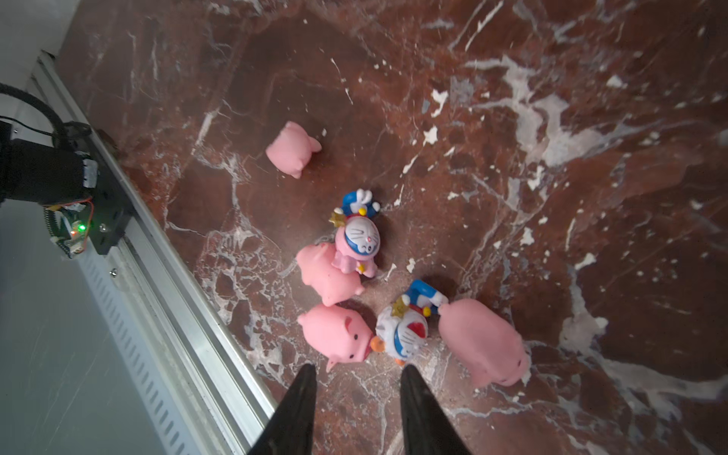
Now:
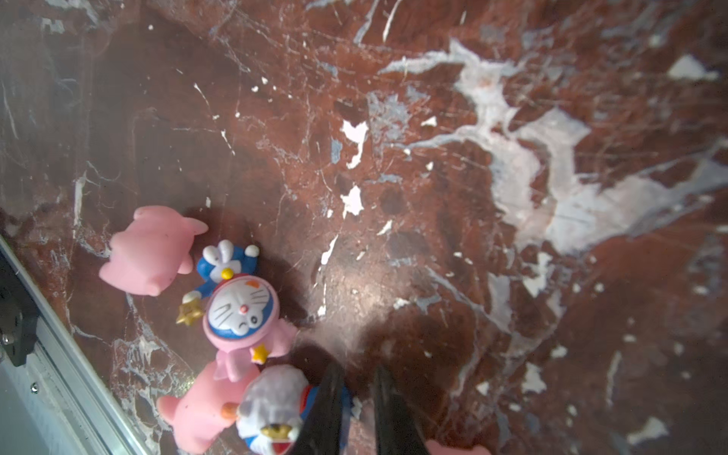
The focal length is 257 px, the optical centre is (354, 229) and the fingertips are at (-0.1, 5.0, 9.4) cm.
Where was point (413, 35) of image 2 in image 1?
[483, 49]
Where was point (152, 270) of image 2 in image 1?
[299, 153]
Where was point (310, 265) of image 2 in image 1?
[395, 173]
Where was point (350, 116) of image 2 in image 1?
[437, 88]
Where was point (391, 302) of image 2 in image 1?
[446, 195]
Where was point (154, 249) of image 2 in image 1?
[302, 142]
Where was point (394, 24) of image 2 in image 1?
[473, 42]
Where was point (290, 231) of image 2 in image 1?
[384, 152]
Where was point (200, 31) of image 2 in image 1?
[344, 29]
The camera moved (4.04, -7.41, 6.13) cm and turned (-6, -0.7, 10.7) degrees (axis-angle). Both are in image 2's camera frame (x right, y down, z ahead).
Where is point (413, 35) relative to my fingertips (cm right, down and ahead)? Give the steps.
Match in image 1: (483, 49)
Lens distortion: small, but non-square pixels can throw off triangulation
Estimated depth ≈ 8.7 cm
Right of the camera ≈ 2.0 cm
Down from the camera ≈ -6.2 cm
From the fingertips = (right, down, depth) - fingertips = (2.0, -6.2, 8.7) - (-0.1, 5.0, 9.4) = (2.1, -11.2, -0.7) cm
Between the fingers? no
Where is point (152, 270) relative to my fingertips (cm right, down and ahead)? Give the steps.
Match in image 1: (299, 153)
Lens distortion: small
Corrected for the turn = (299, 153) rotated by (6, 0.7, -10.7) degrees = (284, 135)
Disparity in y = 135 - 270 = -135 px
Pixels from centre = 135 - 229 = -94 px
Depth = (focal length · move down - pixels from centre · move ahead) / disparity = (257 · (-7.41) - (-94) · 6.13) / (-135) = (-1904.37 - (-576.22)) / (-135) = -1328.15 / (-135) = 9.8 cm
Right of the camera = (x - centre x) · depth / focal length = (152 - 354) · 9.8 / 257 = -7.7 cm
Down from the camera = (y - centre y) · depth / focal length = (270 - 229) · 9.8 / 257 = 1.6 cm
From the fingertips = (right, down, depth) - fingertips = (-7.7, 1.6, 9.8) - (-0.1, 5.0, 9.4) = (-7.6, -3.4, 0.4) cm
Between the fingers? no
